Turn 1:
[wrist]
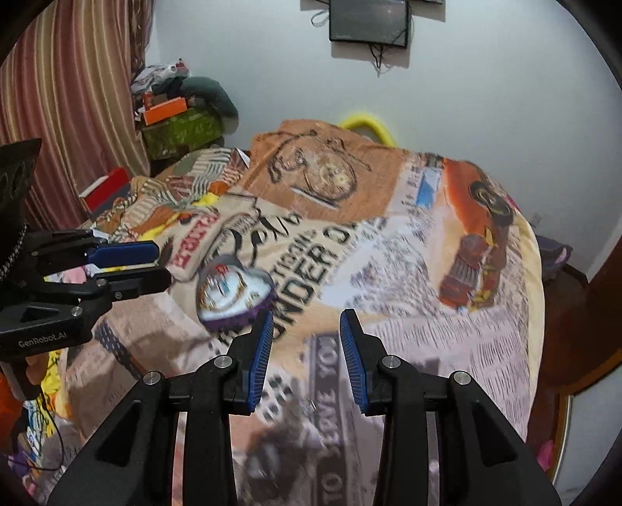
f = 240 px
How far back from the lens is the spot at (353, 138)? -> ~63.3 cm
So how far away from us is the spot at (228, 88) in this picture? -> ~131.8 cm
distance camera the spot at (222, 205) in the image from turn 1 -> ~53.0 cm
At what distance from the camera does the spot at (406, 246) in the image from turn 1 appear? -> ~34.7 cm
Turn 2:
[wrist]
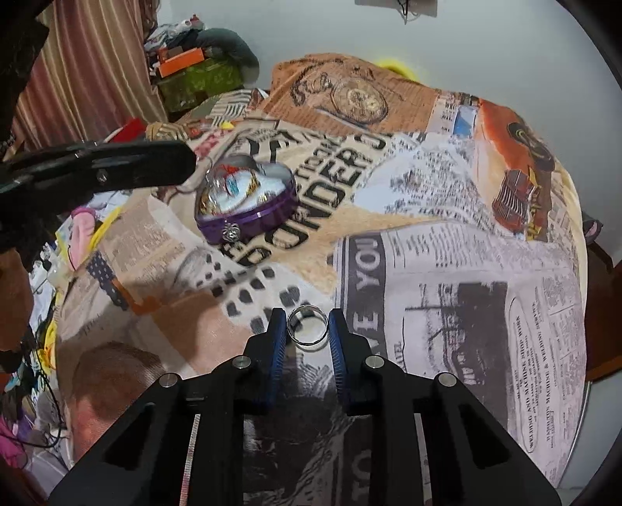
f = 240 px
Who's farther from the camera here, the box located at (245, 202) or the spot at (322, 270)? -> the box located at (245, 202)
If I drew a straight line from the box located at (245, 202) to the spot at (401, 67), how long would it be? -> ~126.7 cm
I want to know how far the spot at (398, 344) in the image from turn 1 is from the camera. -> ~21.9 cm
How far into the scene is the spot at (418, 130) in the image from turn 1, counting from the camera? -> ~106.8 cm
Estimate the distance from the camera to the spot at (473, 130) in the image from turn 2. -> ~40.2 cm
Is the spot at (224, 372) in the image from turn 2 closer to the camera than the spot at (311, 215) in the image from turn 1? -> yes
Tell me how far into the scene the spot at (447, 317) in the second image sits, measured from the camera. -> ~13.5 cm
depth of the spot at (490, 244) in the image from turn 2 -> ~16.6 cm
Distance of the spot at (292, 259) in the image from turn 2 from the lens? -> ~16.2 cm
